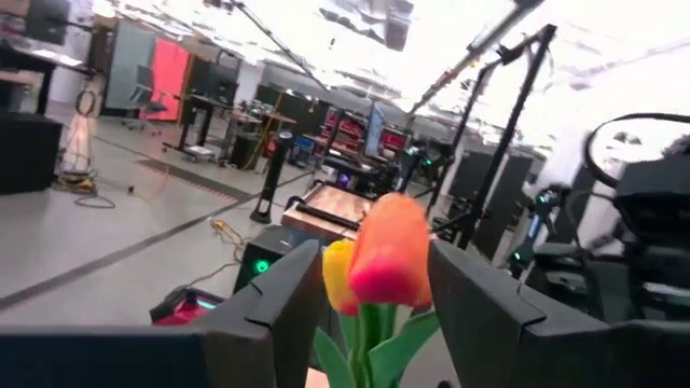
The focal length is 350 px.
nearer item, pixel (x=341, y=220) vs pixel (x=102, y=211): Pixel (x=341, y=220)
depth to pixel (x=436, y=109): 4.9 metres
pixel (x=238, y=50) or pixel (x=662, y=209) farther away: Pixel (x=238, y=50)
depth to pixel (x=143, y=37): 5.0 metres
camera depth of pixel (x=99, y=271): 2.1 metres
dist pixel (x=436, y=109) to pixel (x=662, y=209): 4.9 metres
